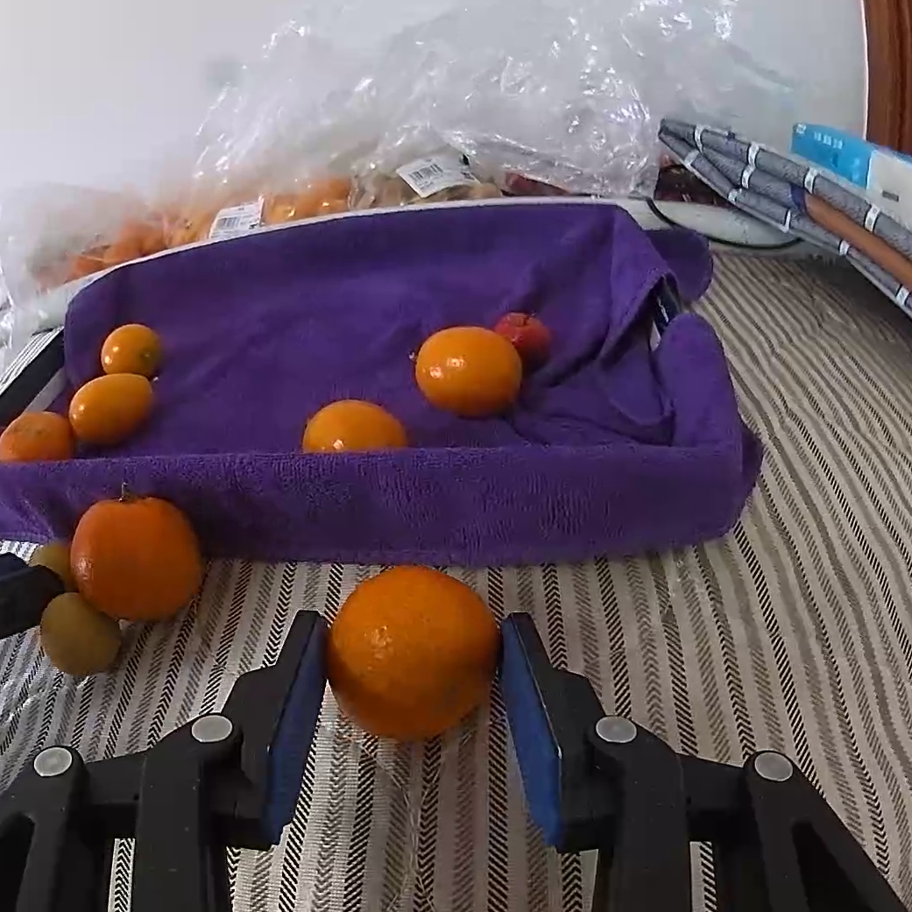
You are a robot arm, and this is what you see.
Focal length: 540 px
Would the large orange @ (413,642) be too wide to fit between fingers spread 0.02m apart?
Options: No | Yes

Yes

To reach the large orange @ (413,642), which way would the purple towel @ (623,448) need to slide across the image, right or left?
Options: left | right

left

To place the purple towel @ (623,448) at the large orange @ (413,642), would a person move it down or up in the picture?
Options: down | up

down

